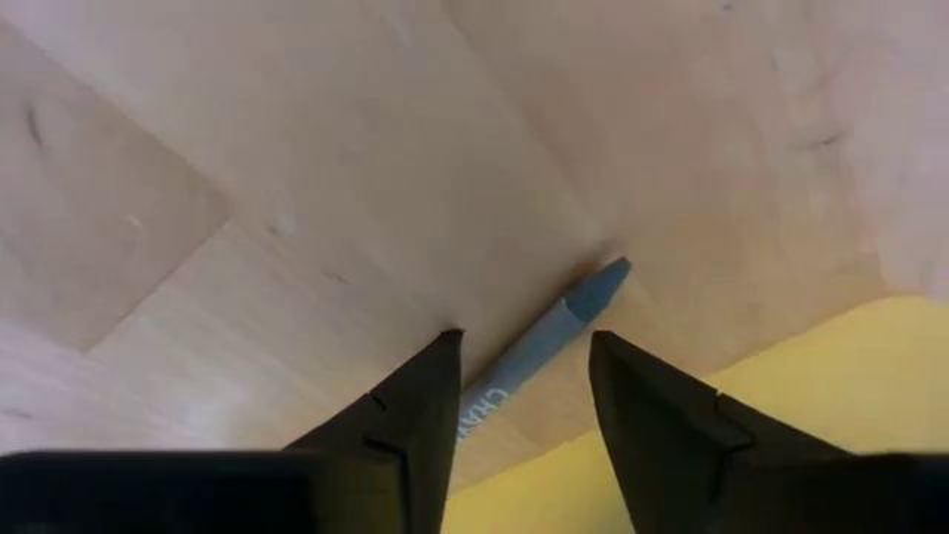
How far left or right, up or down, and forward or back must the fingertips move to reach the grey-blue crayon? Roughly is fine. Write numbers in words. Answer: One centimetre right; one centimetre up; one centimetre back
